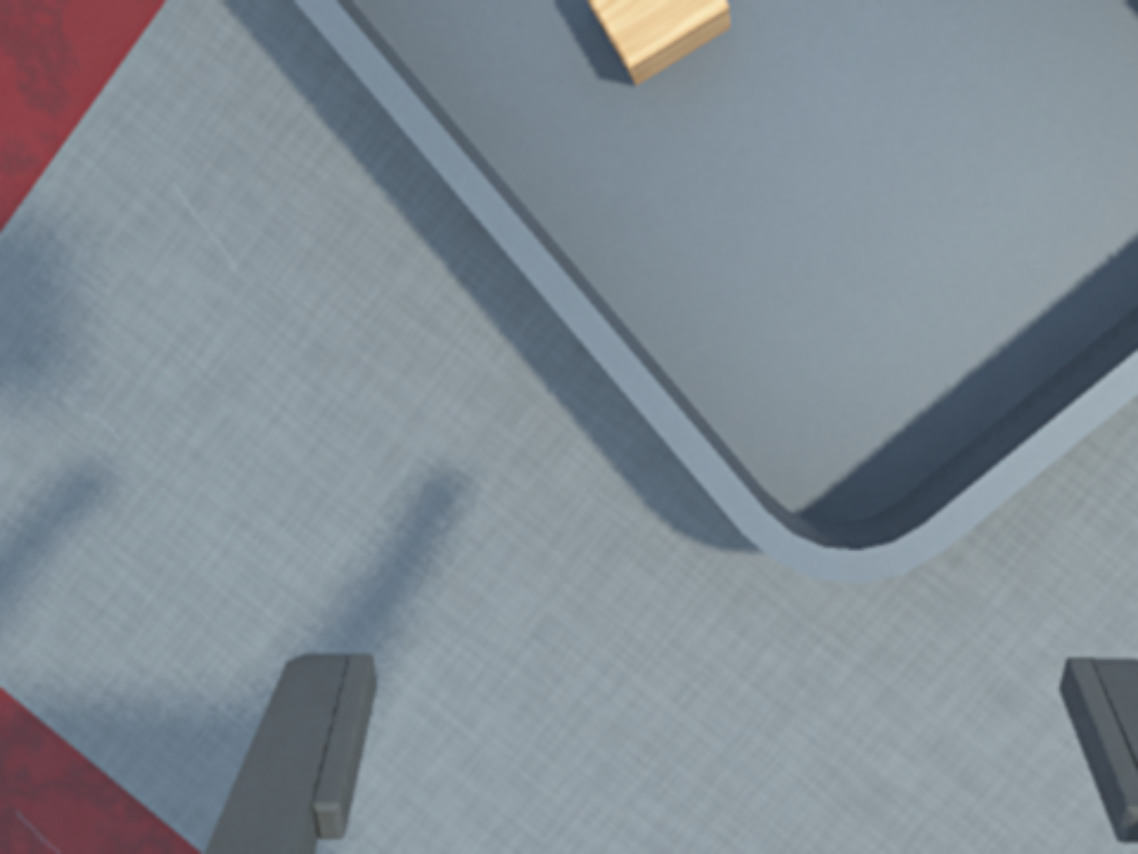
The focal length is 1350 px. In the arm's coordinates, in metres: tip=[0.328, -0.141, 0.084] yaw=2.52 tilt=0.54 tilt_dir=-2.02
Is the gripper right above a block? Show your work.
Block: pixel (660, 29)
Spot straight below the gripper: (740, 498)
Gap right in the image ≈ -0.021 m
Gap up in the image ≈ 0.112 m
Image right, in the arm's axes = (cos(yaw), sin(yaw)) = (cos(2.52), sin(2.52)) = (-0.813, 0.582)
Image up, in the arm's axes = (-sin(yaw), cos(yaw)) = (-0.582, -0.813)
Move = gap right × image right + gap up × image up = -0.021 × (-0.813, 0.582) + 0.112 × (-0.582, -0.813) = (-0.048, -0.103) m
Goal = tip + move = (0.328, -0.141) + (-0.048, -0.103) = (0.280, -0.244) m
Distance to move = √((-0.048)² + (-0.103)²) = 0.114 m
Lined up (within 0.02 m)? 0.114 ≥ 0.02, so no
